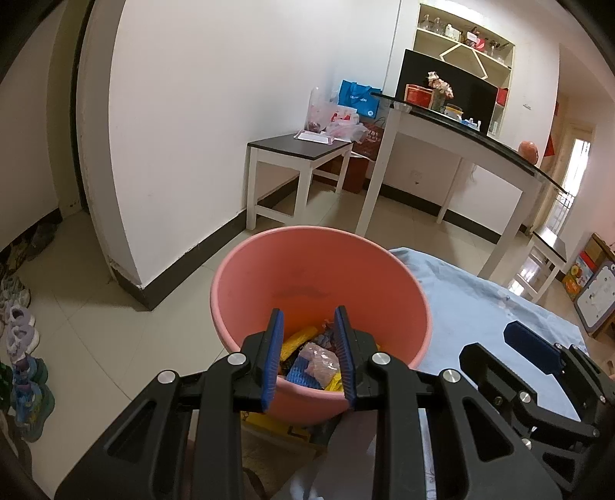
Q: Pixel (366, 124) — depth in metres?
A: 1.58
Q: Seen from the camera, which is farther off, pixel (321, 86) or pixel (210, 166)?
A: pixel (321, 86)
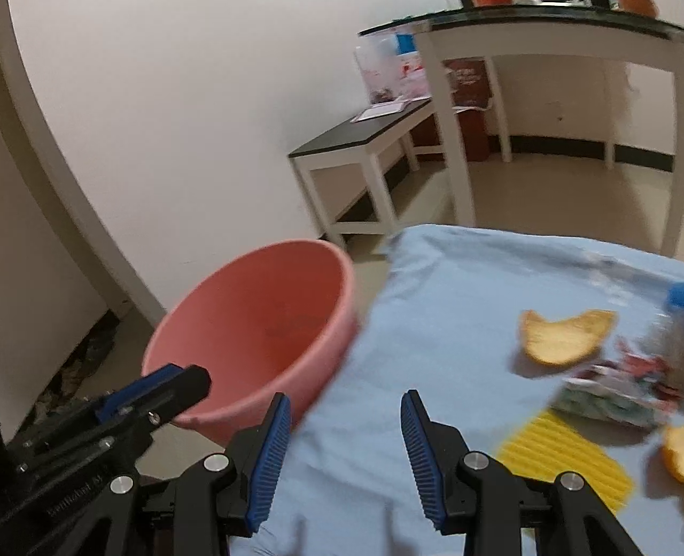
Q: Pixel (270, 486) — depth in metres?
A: 0.08
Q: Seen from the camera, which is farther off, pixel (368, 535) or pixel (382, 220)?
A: pixel (382, 220)
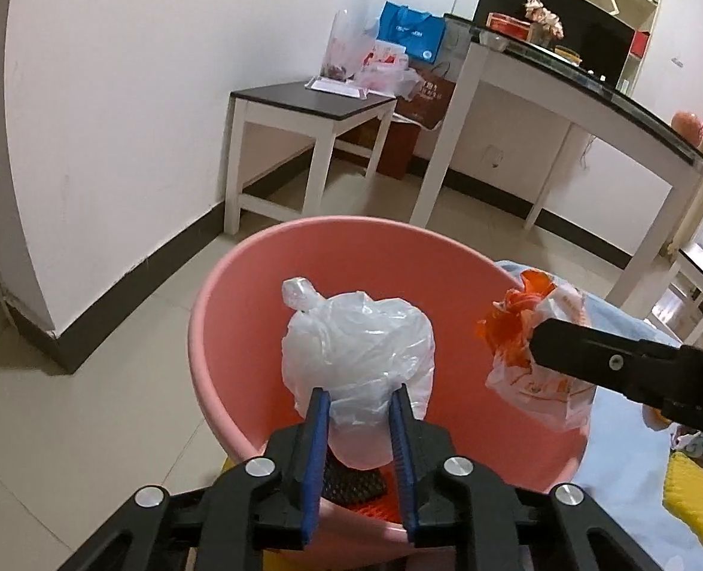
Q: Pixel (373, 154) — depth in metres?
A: 1.71
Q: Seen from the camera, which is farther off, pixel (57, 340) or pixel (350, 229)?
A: pixel (57, 340)
